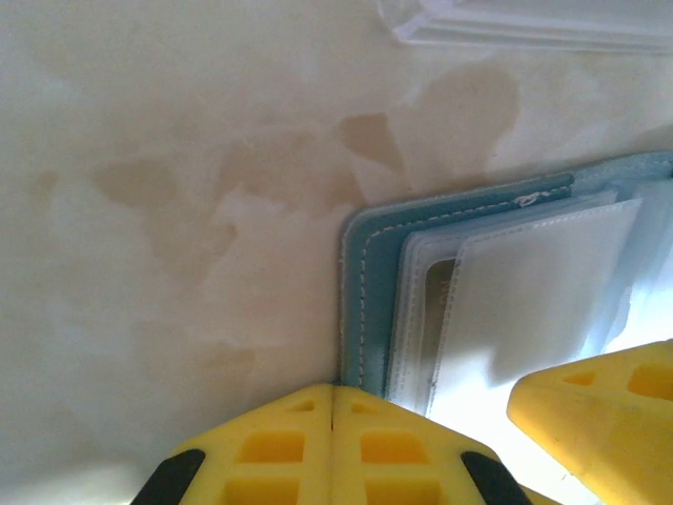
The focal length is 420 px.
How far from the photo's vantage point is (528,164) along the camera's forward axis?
91 millimetres

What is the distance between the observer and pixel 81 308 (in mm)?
61

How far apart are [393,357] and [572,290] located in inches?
2.15

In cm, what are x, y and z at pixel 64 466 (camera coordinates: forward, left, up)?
(7.1, 4.6, -3.7)

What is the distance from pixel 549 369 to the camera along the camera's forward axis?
0.323 feet

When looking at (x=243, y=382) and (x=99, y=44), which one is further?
(x=243, y=382)

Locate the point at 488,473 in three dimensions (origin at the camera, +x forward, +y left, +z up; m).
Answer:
(0.059, -0.023, -0.031)

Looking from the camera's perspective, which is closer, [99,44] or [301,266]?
[99,44]

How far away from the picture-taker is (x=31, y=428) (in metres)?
0.065

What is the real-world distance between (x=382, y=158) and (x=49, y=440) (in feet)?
0.241

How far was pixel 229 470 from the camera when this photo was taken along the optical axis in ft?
0.196

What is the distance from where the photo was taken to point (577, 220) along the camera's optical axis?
0.308 ft

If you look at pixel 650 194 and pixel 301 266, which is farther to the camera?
pixel 650 194

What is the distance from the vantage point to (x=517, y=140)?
86 mm

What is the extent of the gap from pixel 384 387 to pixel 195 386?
42 mm

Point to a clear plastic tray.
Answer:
(526,25)

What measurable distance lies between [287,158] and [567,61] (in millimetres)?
62

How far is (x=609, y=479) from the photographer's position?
0.291 feet

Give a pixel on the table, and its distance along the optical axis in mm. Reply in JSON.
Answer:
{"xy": [159, 210], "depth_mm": 59}
